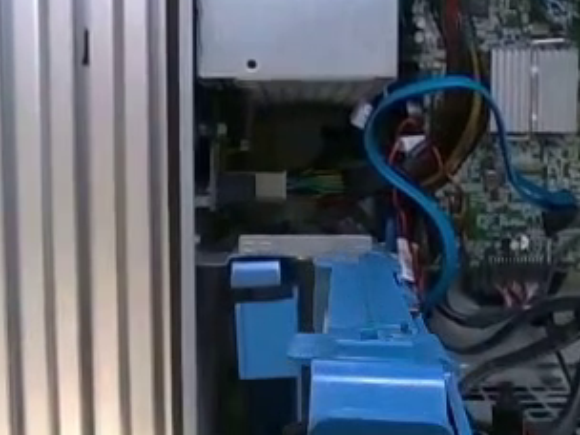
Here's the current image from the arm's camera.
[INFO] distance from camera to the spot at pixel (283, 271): 0.25 m
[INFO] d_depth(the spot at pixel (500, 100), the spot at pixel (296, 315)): 0.12 m
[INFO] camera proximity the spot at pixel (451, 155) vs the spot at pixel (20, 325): the spot at pixel (451, 155)
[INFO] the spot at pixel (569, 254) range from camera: 0.39 m
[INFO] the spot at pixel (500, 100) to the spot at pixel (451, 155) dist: 0.07 m
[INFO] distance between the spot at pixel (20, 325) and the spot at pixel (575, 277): 0.30 m
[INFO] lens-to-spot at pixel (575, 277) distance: 0.40 m
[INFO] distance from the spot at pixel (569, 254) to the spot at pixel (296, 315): 0.20 m
